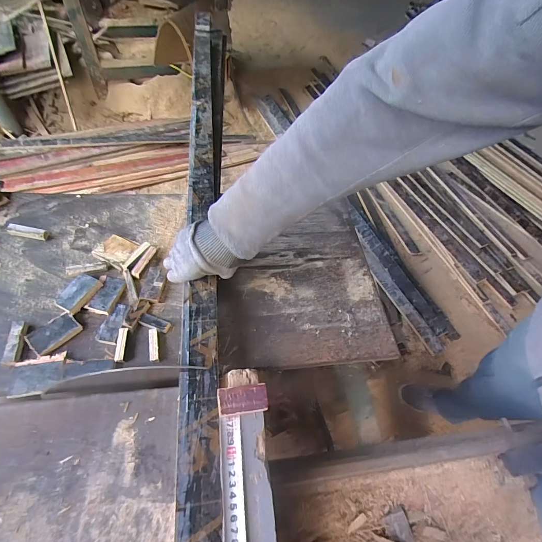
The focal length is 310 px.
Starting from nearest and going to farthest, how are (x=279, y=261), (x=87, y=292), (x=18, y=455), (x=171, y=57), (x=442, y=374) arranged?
(x=18, y=455) → (x=87, y=292) → (x=279, y=261) → (x=442, y=374) → (x=171, y=57)

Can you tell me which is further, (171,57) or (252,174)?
(171,57)

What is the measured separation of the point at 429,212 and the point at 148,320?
1.711 m

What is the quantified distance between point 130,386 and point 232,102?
6.949 ft

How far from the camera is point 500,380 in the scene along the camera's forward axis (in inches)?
26.54

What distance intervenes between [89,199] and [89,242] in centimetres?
11.6

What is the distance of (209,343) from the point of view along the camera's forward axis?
0.430m

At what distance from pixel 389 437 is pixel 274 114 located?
2.026 m

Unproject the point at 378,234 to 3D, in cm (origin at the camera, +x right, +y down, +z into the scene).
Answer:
(56.9, -19.4, 164.7)

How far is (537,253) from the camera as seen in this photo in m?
1.743

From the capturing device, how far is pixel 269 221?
40.3cm

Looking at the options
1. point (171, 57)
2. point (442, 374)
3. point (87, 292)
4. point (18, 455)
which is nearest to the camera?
point (18, 455)

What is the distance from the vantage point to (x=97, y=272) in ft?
1.703

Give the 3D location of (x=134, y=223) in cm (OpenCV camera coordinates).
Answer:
(-26.9, -9.4, 60.0)

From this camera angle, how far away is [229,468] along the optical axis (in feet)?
1.170

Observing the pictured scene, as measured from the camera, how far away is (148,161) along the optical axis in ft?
5.425

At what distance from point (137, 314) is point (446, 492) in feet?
1.778

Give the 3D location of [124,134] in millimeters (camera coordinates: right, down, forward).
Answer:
(-787, -729, 1629)

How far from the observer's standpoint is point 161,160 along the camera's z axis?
67.45 inches

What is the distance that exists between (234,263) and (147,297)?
15.7cm

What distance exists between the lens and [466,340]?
4.530 ft

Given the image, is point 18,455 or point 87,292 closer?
point 18,455

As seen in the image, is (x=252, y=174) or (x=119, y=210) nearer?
(x=252, y=174)
